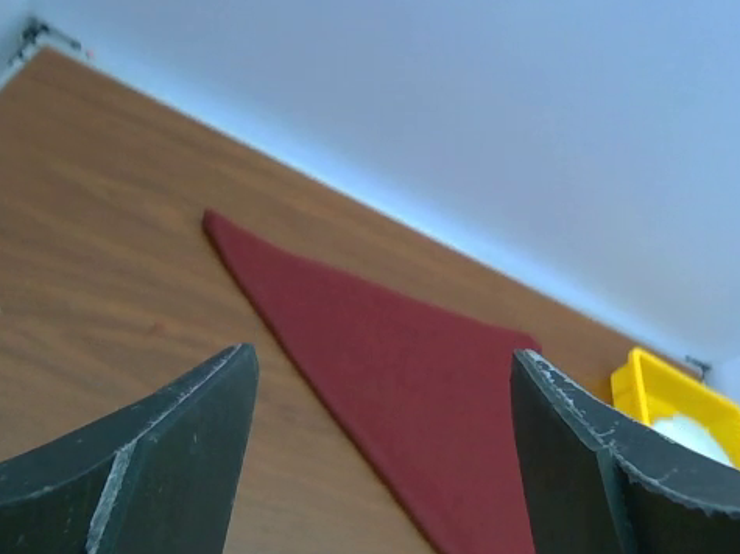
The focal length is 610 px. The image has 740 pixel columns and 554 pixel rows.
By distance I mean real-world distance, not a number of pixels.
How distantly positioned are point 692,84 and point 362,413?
0.540m

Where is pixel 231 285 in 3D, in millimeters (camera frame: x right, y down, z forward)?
(-145, 9, 651)

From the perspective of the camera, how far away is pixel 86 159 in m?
0.647

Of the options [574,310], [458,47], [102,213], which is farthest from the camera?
[574,310]

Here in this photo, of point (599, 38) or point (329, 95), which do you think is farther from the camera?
point (329, 95)

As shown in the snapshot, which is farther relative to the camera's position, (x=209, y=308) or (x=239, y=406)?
(x=209, y=308)

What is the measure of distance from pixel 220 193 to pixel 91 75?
0.657ft

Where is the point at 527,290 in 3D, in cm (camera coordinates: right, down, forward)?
(23.8, 2.0, 90.4)

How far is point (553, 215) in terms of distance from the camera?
33.84 inches

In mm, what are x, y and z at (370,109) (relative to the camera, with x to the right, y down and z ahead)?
(1, -211, 762)

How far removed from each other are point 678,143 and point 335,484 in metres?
0.588

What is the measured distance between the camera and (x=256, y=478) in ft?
1.823

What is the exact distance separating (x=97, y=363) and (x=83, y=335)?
0.094 ft

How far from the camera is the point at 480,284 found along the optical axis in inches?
33.81

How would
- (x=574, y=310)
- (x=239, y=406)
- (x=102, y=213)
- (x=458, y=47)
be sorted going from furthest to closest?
(x=574, y=310), (x=458, y=47), (x=102, y=213), (x=239, y=406)

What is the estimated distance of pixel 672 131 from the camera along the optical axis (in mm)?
735

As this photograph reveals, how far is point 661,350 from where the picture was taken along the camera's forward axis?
1035mm

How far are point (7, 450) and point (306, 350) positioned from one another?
0.902 feet

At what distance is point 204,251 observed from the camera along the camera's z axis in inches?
25.90

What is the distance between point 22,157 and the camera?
61.1 centimetres

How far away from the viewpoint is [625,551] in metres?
0.070

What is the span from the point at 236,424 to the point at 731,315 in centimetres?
106.4

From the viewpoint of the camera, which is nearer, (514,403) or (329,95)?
(514,403)
